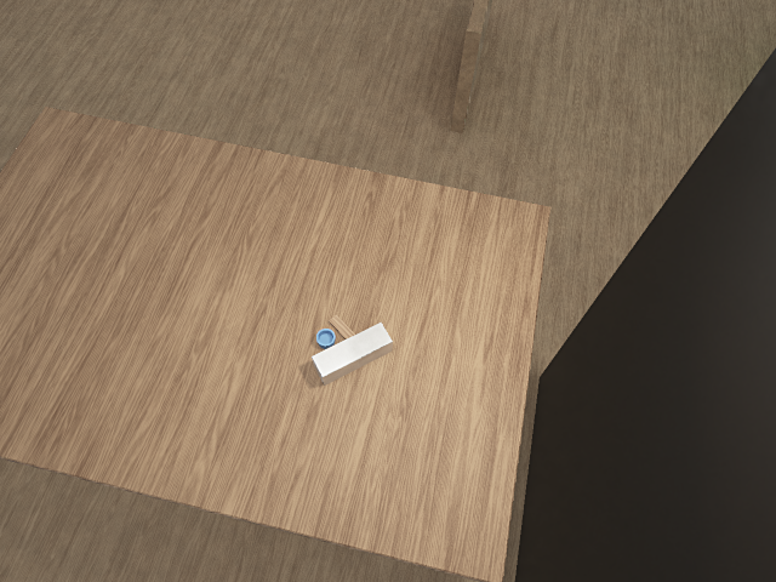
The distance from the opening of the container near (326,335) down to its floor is 1.4 cm.
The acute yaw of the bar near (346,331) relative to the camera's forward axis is 45°.
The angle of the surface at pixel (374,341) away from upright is 89°.
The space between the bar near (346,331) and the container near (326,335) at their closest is 1.2 cm.
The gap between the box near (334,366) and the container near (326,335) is 1.5 cm.
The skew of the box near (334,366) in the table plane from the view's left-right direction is 29°.
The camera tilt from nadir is 28°.
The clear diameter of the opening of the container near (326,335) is 2.7 cm.
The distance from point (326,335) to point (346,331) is 3.5 cm.
